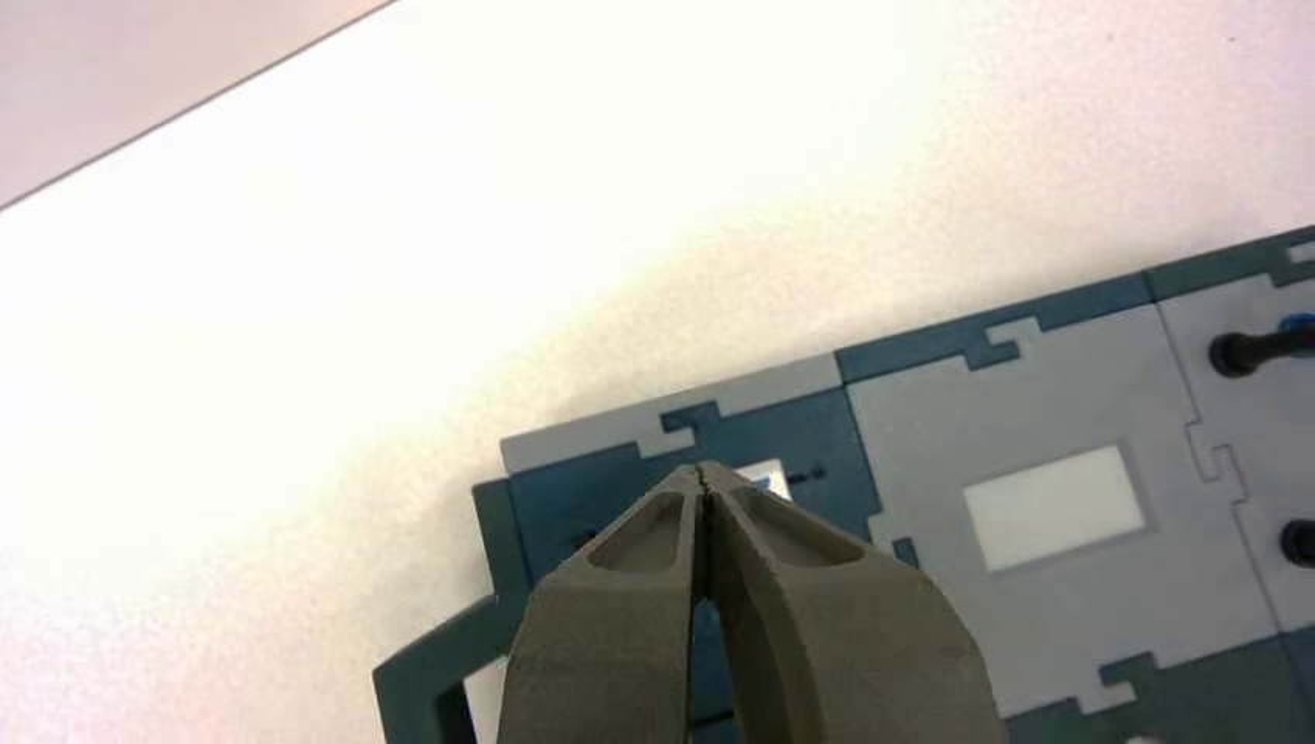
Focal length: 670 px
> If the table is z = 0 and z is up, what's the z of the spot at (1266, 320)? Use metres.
0.09 m
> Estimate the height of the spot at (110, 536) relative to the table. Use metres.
0.00 m
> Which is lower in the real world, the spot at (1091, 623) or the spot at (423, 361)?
The spot at (423, 361)
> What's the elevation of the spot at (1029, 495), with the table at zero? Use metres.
0.09 m
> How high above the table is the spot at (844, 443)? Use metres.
0.09 m
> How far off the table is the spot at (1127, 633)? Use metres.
0.09 m
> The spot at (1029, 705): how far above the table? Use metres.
0.09 m
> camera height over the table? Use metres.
0.28 m
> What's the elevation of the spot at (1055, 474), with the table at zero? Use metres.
0.09 m
